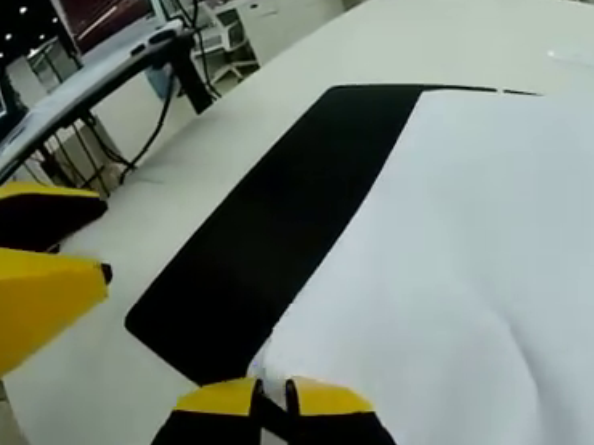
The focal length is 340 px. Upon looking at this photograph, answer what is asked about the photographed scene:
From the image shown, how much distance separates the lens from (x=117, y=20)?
1.074ft

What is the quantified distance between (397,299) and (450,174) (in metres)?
0.095

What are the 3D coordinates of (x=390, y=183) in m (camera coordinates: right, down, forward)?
(0.059, -0.024, 0.208)

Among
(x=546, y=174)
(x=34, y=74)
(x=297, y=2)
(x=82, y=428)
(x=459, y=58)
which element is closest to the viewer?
(x=82, y=428)

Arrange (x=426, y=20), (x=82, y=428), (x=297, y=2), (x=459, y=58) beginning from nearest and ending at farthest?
(x=82, y=428)
(x=459, y=58)
(x=426, y=20)
(x=297, y=2)

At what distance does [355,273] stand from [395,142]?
123 mm

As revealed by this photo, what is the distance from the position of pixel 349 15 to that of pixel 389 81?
0.497 m

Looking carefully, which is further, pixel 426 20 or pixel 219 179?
pixel 426 20

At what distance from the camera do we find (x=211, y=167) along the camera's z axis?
30.5 centimetres

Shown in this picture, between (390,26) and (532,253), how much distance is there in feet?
1.716

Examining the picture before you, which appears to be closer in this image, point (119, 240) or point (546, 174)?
point (546, 174)

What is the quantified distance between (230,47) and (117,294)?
295.1 centimetres

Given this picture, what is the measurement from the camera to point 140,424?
5.33 inches

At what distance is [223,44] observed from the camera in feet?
8.692

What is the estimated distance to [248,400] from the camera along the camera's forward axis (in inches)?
3.51

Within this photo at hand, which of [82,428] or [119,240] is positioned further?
[119,240]

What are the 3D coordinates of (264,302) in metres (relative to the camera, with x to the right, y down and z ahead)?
(-0.017, 0.042, 0.172)

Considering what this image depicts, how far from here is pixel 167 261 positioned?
8.83 inches

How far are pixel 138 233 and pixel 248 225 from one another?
108 millimetres

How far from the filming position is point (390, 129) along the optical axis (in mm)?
257

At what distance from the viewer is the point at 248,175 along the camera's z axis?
272mm

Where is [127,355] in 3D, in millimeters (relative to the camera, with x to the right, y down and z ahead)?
(-99, 79, 171)

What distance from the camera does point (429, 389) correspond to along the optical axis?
0.111 m
